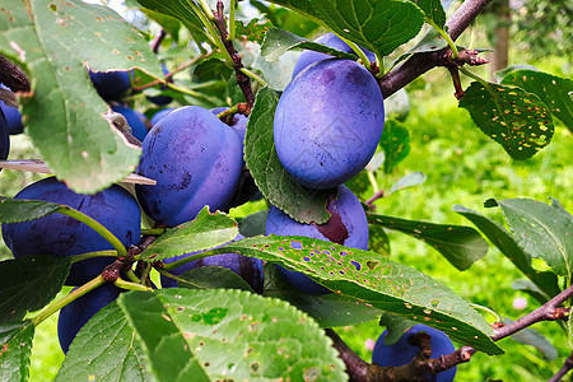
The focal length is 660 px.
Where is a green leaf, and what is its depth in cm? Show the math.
Pixel: (373, 284)
Edge pixels: (226, 246), (501, 350)
Apparent size = √((501 - 226)² + (350 - 246)²) = 294 px
Physical size ≈ 8.2 cm
Depth = focal length · physical size / apparent size = 660 · 8.2 / 294 = 18.4 cm
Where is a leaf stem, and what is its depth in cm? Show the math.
Pixel: (68, 299)
Edge pixels: (32, 322), (101, 278)
Apparent size = √((101 - 32)² + (322 - 278)²) = 82 px
Physical size ≈ 2.3 cm
Depth = focal length · physical size / apparent size = 660 · 2.3 / 82 = 18.5 cm
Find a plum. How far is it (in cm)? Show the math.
Pixel: (73, 229)
Edge pixels: (3, 233), (140, 220)
Apparent size = √((140 - 3)² + (233 - 220)²) = 138 px
Physical size ≈ 4.2 cm
Depth = focal length · physical size / apparent size = 660 · 4.2 / 138 = 20.1 cm
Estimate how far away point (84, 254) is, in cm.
20.1
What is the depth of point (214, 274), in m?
0.208
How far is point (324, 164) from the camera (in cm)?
21.0
